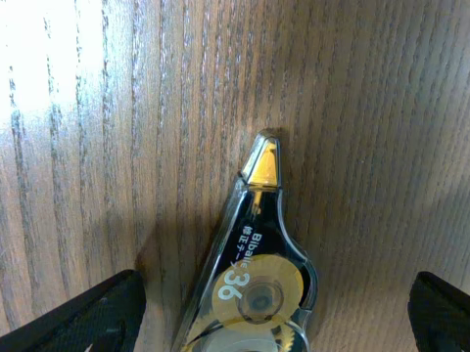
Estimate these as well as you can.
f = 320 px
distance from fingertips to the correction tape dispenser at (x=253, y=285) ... 0.6 centimetres
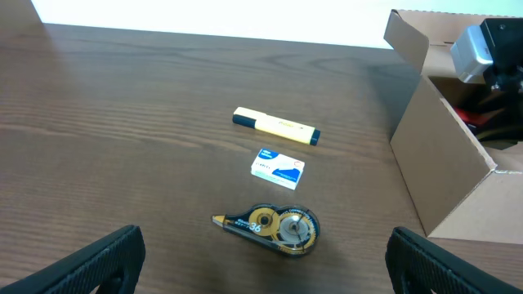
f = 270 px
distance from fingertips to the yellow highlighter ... 25.5 centimetres
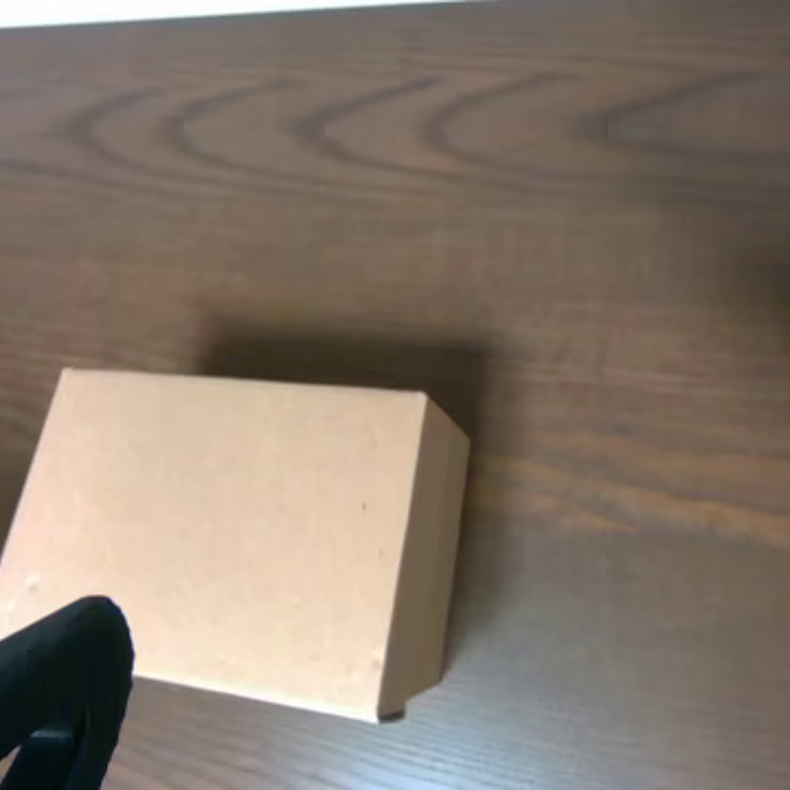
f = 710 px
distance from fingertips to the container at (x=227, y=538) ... 24.0 centimetres
